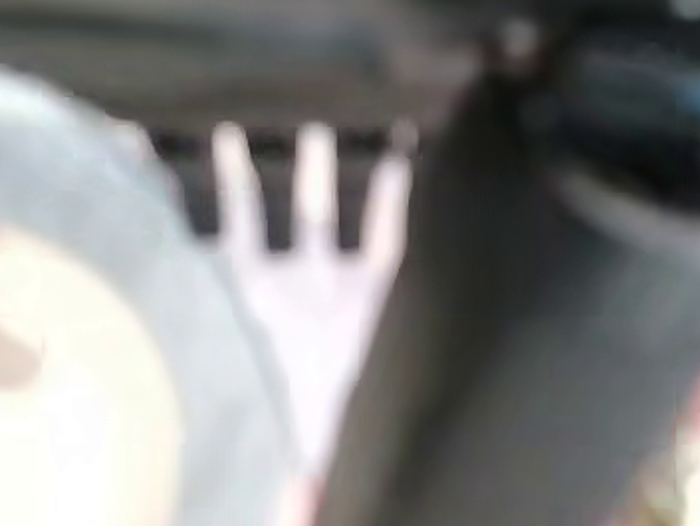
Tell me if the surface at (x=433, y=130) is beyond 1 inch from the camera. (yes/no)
Yes.

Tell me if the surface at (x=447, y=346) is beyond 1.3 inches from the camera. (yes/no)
Yes.

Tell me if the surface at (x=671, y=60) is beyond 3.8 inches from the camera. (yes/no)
No.

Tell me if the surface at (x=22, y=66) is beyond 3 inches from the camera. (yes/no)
No.

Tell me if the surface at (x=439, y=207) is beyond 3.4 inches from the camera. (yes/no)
No.

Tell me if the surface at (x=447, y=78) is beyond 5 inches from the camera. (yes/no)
No.

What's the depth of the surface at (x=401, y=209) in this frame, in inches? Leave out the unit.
2.9

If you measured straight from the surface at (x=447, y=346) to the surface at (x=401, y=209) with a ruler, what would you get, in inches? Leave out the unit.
0.8

